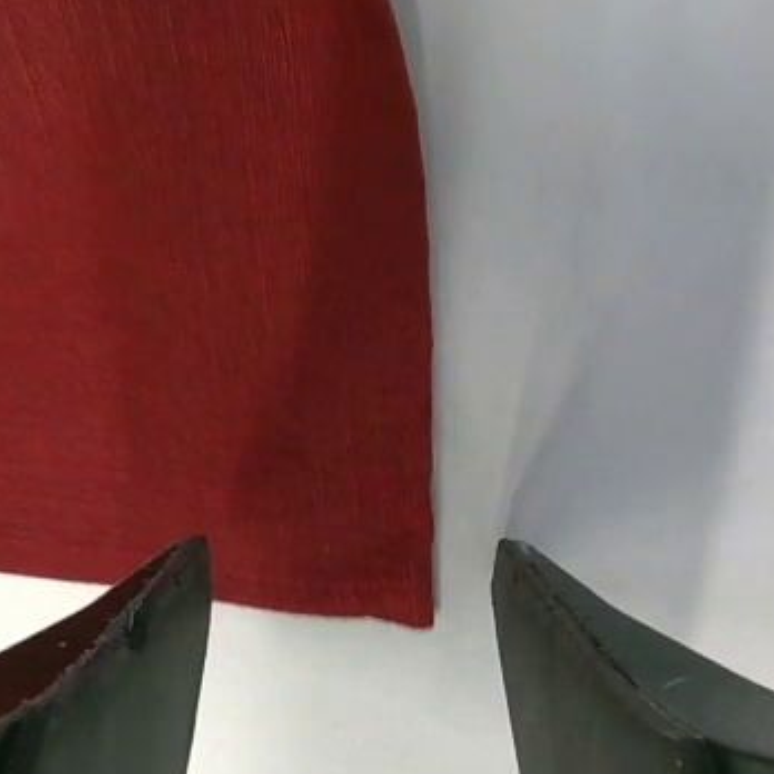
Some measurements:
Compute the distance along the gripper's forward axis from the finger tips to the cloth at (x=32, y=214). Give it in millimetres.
48

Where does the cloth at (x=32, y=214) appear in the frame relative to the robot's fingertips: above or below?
above

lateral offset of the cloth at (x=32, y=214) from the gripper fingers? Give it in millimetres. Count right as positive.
-56

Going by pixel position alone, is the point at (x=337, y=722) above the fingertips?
no

